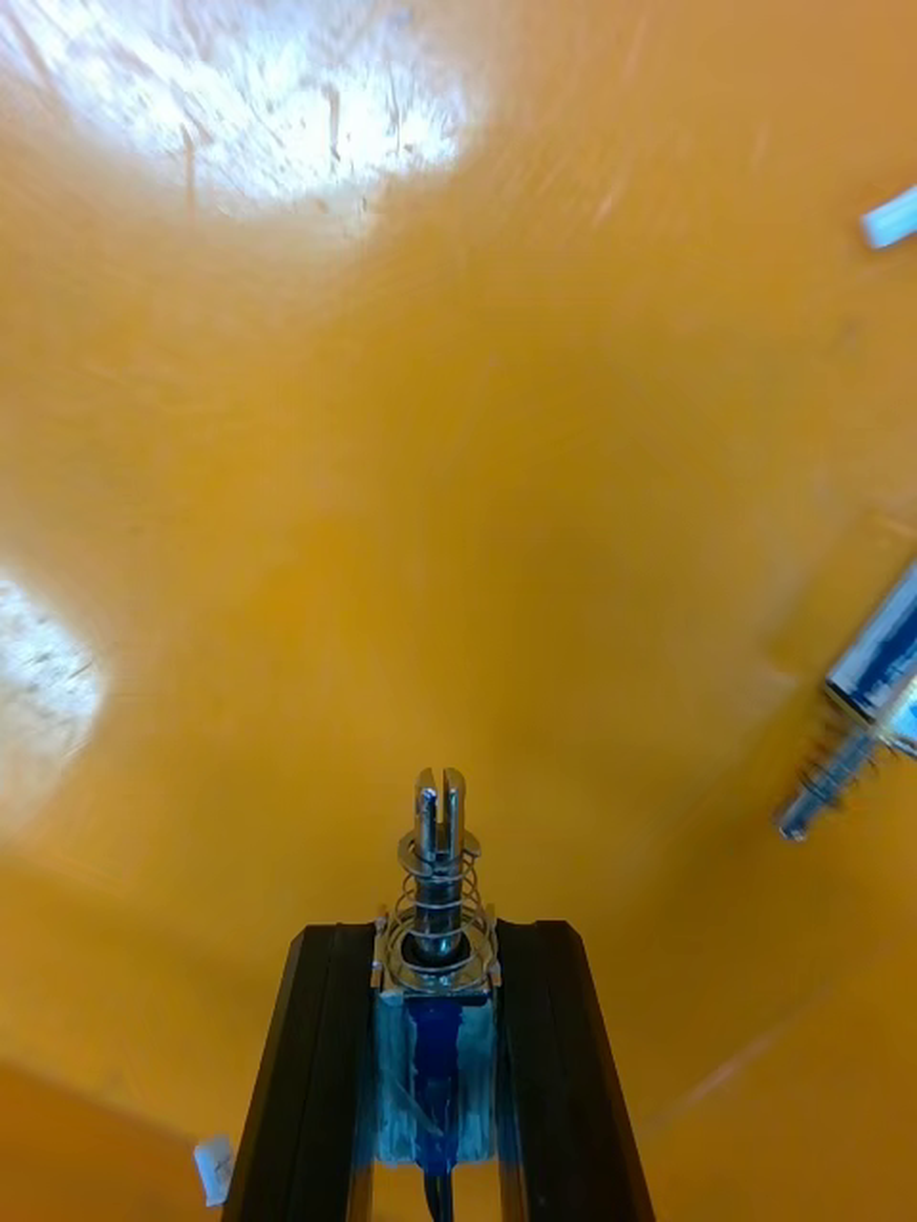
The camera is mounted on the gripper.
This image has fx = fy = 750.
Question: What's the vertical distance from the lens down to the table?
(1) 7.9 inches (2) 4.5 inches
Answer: 2

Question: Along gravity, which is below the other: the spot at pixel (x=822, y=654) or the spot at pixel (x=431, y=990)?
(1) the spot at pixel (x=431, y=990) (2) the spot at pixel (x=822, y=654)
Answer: 2

